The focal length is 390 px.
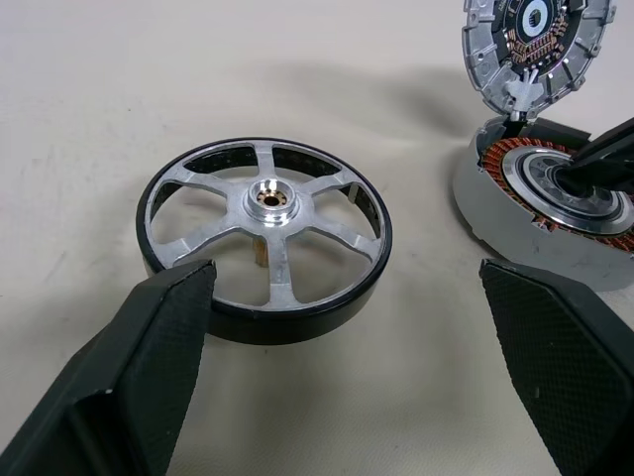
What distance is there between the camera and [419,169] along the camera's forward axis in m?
0.196

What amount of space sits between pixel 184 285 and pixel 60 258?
0.253ft

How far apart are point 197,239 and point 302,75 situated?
15.9 cm

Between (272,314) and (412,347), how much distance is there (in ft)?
0.164

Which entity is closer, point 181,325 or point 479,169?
point 181,325

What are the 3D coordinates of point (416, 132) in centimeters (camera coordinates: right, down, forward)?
(5.6, -6.0, 21.7)

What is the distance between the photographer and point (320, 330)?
0.114m

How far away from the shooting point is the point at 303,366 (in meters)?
0.118

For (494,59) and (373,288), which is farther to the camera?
(494,59)

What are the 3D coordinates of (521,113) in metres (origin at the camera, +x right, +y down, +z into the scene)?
(0.100, -0.062, 0.190)

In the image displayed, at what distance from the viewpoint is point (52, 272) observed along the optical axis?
126mm

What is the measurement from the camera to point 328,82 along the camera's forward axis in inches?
9.33

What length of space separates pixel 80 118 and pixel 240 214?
0.365 feet

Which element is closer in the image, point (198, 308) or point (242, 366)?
point (198, 308)

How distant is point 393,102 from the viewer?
0.766 feet

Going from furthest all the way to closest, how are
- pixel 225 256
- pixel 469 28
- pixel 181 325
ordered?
pixel 469 28, pixel 225 256, pixel 181 325

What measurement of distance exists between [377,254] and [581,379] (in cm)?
6.7

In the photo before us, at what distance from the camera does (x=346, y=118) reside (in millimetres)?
214

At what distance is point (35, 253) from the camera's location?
0.130m

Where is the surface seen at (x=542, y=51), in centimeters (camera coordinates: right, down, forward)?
(10.9, -9.1, 18.7)

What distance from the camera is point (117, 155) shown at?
0.166 metres

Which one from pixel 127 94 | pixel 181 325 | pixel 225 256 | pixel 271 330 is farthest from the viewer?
pixel 127 94

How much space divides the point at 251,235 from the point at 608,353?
9.1 centimetres
